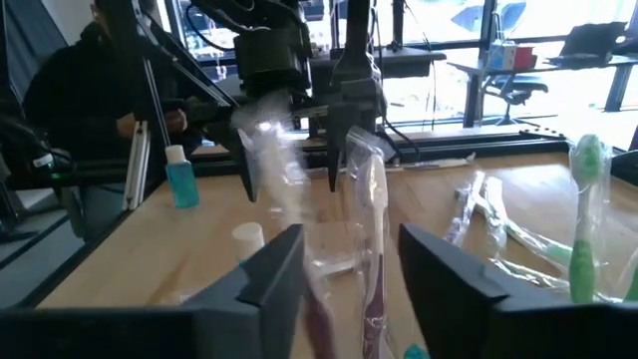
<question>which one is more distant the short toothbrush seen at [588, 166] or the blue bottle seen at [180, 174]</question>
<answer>the blue bottle</answer>
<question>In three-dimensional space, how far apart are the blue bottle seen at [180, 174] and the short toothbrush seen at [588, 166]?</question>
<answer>44.1 centimeters</answer>
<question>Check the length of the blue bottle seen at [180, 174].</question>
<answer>8.9 centimeters</answer>
